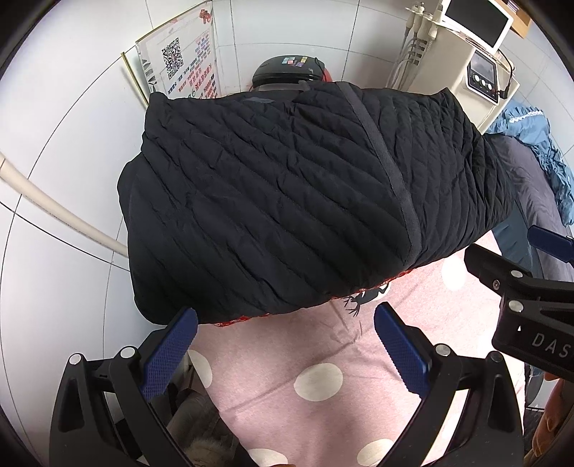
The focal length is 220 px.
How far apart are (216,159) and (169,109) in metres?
0.092

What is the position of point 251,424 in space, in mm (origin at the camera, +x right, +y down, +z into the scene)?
(-54, 269, 243)

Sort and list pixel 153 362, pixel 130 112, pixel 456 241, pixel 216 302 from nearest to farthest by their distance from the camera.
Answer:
pixel 153 362, pixel 216 302, pixel 456 241, pixel 130 112

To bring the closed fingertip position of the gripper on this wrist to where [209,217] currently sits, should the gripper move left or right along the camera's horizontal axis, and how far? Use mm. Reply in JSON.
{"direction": "left", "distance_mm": 58}

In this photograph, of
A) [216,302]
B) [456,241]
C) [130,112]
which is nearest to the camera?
[216,302]

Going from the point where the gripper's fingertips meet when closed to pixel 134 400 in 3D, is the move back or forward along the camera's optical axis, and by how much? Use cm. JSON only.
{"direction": "back", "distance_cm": 9.0}

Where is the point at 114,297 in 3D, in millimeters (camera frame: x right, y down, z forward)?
(-411, 130, 393)

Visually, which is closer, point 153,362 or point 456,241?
point 153,362

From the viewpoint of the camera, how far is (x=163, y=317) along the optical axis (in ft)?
0.506

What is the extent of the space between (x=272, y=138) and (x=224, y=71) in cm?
121.4

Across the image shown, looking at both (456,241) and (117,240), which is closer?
(456,241)

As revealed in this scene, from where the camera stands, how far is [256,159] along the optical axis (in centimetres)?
17.8

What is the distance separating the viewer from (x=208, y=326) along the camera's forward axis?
290 mm

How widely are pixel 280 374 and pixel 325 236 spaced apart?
220mm

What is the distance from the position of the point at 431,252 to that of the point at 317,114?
0.182 metres

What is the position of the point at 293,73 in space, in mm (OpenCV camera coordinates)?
(28, -722, 743)

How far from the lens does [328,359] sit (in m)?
0.280

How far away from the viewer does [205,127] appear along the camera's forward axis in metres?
0.180

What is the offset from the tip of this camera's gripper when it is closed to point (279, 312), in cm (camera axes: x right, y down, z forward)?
(-0.6, 2.1, 4.1)

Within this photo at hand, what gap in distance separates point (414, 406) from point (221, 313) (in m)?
0.372

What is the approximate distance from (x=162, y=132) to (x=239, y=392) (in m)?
0.339

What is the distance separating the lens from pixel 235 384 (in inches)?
10.40

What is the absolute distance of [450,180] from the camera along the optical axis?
205mm

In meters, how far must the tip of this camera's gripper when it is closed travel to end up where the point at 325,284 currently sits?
0.047

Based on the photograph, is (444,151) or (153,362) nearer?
(153,362)

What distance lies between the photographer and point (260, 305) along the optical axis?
0.528ft

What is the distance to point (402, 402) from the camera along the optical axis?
25.9 centimetres
